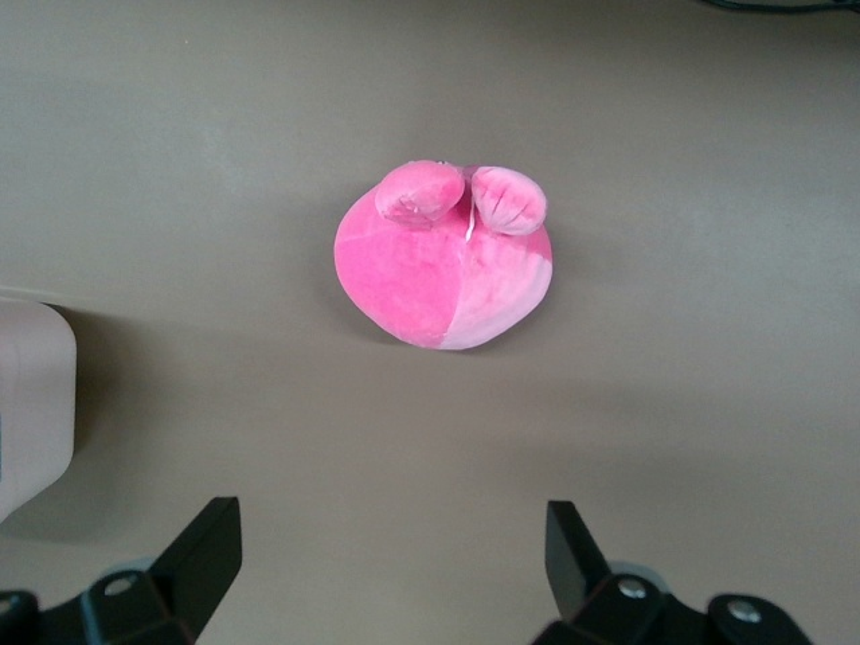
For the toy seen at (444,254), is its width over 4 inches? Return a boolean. True
